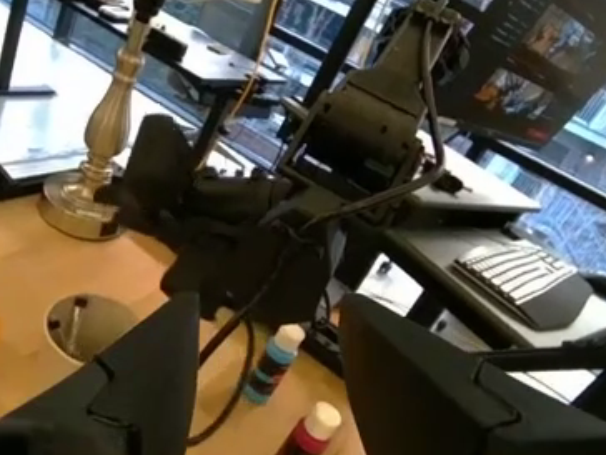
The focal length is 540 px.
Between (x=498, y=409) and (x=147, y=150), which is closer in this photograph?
(x=498, y=409)

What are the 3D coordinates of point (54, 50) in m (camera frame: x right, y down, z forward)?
(-1.932, -1.378, 3.926)

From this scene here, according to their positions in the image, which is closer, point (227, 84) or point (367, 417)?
point (367, 417)

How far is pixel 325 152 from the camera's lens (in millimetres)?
369

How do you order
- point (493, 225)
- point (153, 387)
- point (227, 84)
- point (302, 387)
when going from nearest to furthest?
point (153, 387)
point (302, 387)
point (493, 225)
point (227, 84)

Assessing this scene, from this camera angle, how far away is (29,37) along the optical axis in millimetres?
3861

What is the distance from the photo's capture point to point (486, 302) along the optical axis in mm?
992

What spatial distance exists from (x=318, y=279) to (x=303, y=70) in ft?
11.006

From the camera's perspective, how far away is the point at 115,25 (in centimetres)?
209.3

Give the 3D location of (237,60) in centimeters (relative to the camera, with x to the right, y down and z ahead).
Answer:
(-32.1, -80.2, 256.9)

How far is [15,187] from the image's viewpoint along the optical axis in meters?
0.699

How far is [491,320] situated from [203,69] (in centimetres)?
162.9

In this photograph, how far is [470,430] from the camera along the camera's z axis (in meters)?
0.064

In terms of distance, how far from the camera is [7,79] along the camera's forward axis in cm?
291.1

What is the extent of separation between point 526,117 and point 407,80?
103.9 cm

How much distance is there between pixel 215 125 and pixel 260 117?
0.800 m

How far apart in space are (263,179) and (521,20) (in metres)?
0.861

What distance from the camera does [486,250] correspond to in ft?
3.907

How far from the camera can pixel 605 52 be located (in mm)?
1349

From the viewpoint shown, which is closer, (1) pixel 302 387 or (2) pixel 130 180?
(2) pixel 130 180

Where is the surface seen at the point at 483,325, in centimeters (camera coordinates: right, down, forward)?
(30.3, 16.8, 98.1)

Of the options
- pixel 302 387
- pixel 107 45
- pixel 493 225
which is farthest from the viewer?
pixel 107 45

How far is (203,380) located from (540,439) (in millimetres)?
572
